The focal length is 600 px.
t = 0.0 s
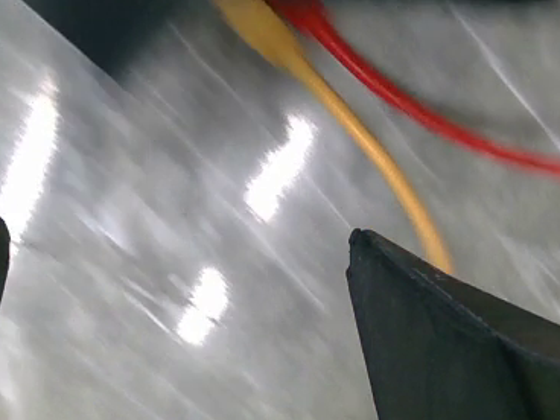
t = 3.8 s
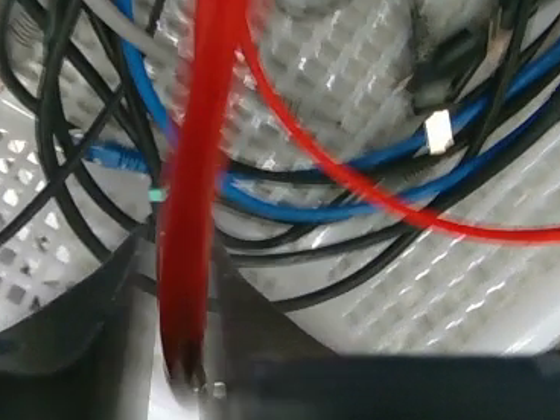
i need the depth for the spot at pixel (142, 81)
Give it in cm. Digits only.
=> 21.6
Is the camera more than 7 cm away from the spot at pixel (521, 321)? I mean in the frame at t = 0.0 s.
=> yes
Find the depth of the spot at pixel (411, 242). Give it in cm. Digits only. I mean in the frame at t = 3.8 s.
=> 27.7
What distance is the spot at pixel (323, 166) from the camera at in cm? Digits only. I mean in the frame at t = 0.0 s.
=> 22.2
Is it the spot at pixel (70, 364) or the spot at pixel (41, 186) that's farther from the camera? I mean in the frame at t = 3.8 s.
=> spot at pixel (41, 186)
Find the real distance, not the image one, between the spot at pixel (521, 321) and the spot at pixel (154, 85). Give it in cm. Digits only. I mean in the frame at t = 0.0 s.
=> 14.3
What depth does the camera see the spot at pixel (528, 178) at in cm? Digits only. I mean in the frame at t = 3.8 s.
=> 31.7
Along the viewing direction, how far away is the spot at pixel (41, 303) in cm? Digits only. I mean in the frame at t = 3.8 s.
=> 23.0
